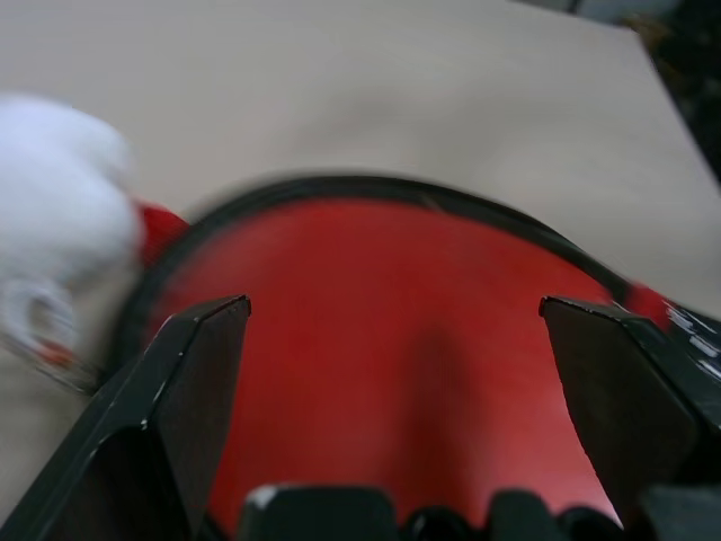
### How far from the camera would you say the spot at pixel 157,435 is? Measure in millimetres. A rough figure will do. Tell me briefly.
Its depth is about 59 millimeters.

### I want to know how far the spot at pixel 194,380 is from the spot at pixel 594,367. Measure in millimetres. A rough figure will do. Tell me briefly.
70 millimeters

### I want the depth gap: how far behind the spot at pixel 194,380 is the spot at pixel 292,183? Measure in millimetres. A rough figure will do. Tell me briefly.
I'd say 131 millimeters.

### Say how far the spot at pixel 157,435 is from the spot at pixel 215,450. Measure in millimetres. A rough figure will do. Tell me briefly.
Straight line: 21 millimeters.

### How distant is the spot at pixel 686,386 from the spot at pixel 292,183? Measure in millimetres. A rough figure will do. Tell me briefly.
Estimated: 169 millimeters.

